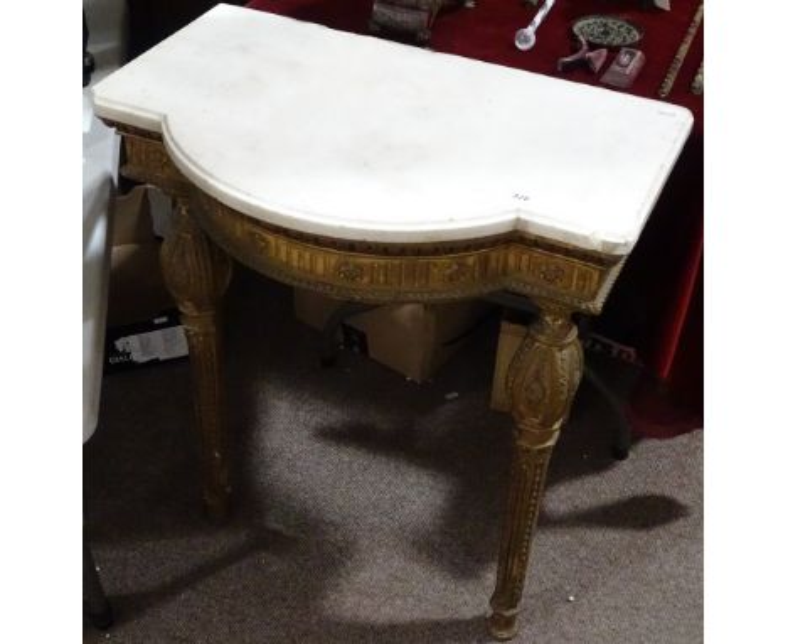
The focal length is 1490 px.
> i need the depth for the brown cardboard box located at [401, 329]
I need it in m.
3.334 m
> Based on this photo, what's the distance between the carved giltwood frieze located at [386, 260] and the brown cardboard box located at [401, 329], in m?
0.983 m
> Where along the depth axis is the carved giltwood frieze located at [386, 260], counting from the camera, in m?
2.358 m
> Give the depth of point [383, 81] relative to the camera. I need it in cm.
260.5 cm
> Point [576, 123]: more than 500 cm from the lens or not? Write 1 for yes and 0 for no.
0
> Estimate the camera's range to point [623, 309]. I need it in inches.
121.9 in
